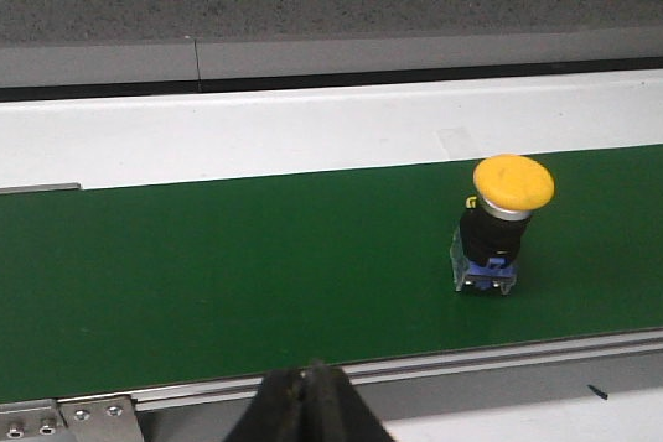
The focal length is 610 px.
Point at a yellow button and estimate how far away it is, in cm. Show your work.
Pixel: (509, 180)
Opposite edges: (475, 182), (553, 182)
Span in pixels = 553 - 475 = 78 px
Actual span ≈ 3.6 cm
Depth = focal length · actual span / span in pixels = 610 · 3.6 / 78 = 28.2 cm
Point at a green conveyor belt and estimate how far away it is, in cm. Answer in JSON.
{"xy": [86, 291], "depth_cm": 33.7}
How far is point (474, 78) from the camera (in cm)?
61.2
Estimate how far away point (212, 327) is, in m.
0.324
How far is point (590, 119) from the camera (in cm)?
57.5
